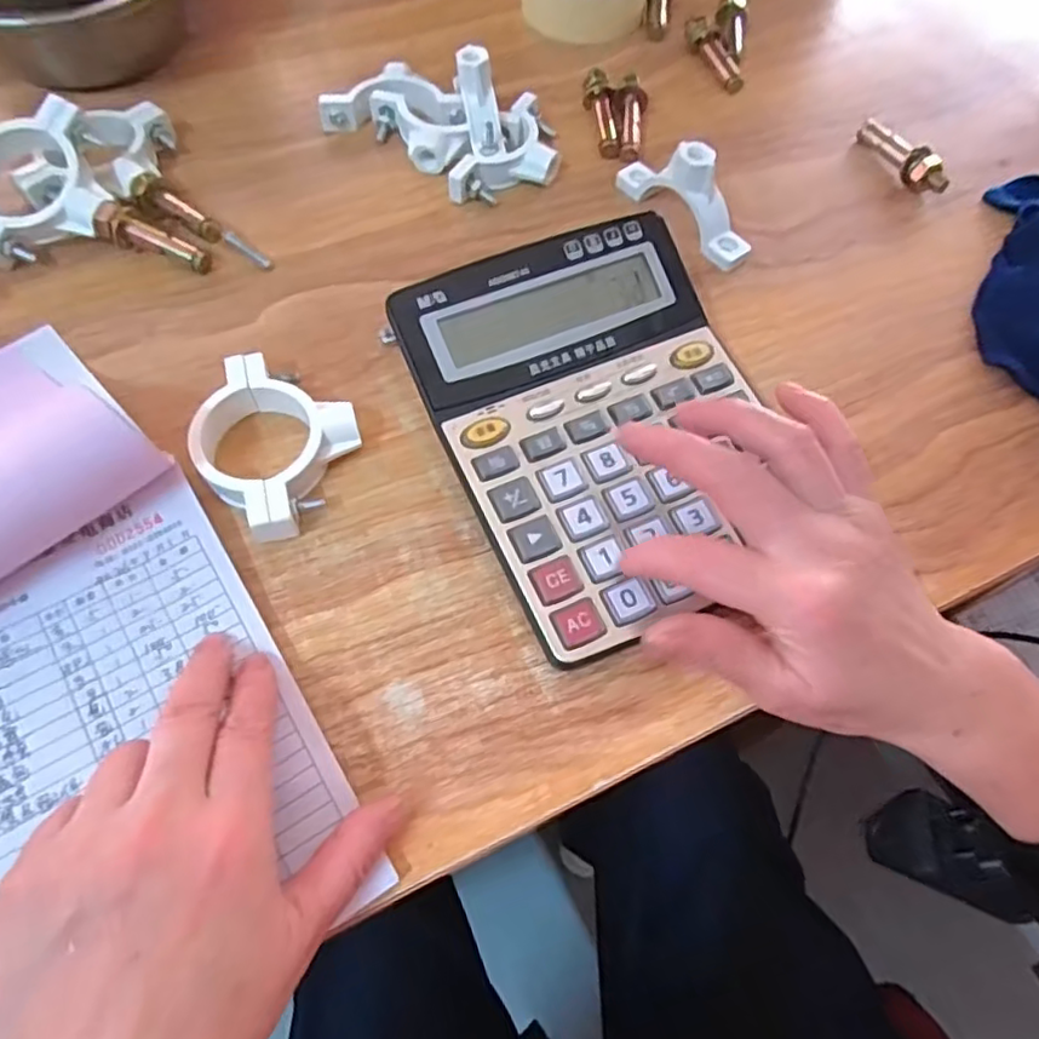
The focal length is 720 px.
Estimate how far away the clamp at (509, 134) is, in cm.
40.6
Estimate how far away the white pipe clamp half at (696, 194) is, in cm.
38.8
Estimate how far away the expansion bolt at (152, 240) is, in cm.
37.3
